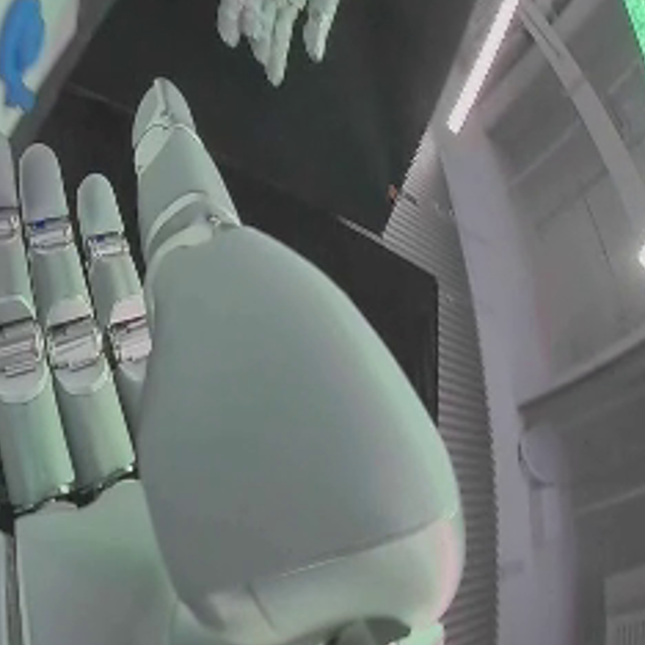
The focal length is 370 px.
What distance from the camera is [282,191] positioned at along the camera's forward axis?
106.7 cm

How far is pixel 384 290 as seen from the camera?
1.186 m

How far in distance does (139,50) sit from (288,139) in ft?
1.509

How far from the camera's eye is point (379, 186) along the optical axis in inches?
48.90

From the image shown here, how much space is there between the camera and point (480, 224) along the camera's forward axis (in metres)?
1.966

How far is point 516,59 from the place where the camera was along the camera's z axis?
2.322 meters

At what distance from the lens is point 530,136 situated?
2272mm

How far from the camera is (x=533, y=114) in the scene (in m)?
2.247

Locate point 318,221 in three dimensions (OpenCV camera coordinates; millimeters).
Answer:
(-8, -237, 1102)

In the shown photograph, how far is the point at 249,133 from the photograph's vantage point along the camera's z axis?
3.163ft

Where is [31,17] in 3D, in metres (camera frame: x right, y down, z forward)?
(-0.201, -0.177, 0.172)

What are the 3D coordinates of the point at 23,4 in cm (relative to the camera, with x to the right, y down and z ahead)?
(-20.0, -18.0, 16.0)

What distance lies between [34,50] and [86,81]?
0.686 m

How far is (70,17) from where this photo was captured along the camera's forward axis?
0.281m
